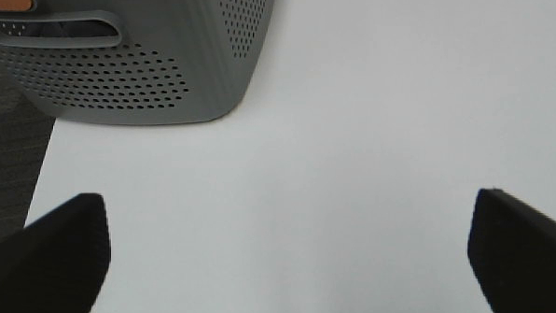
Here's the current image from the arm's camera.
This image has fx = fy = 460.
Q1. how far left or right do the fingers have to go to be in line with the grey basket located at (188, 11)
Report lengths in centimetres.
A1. Left by 7.4 centimetres

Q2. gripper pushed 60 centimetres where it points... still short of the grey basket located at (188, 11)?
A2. No

